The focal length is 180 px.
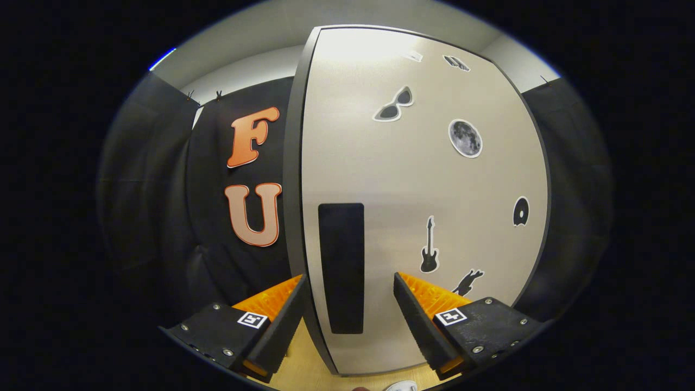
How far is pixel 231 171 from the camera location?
2.200 feet

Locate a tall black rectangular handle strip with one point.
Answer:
(341,266)

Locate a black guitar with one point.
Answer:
(429, 245)

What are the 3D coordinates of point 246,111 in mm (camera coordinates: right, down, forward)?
(-534, -529, 670)

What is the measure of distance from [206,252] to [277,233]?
0.464 m

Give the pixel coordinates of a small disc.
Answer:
(520, 210)

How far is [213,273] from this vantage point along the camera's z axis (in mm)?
637

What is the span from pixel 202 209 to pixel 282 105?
69.8cm

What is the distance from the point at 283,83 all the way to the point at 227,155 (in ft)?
1.673

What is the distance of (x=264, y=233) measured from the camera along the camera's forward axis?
67.0 centimetres

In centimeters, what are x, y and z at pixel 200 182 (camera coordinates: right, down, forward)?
(-76.6, -11.9, 65.0)

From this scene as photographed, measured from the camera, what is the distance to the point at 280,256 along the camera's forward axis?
0.674 metres

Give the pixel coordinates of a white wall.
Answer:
[244,70]

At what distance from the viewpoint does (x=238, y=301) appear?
0.677 meters

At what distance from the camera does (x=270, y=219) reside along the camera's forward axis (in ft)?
2.177

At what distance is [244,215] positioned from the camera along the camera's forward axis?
2.211 ft

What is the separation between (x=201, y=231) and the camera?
25.10 inches

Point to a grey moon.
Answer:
(465,138)

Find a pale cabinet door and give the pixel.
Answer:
(412,180)

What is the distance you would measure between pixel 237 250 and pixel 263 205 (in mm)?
311
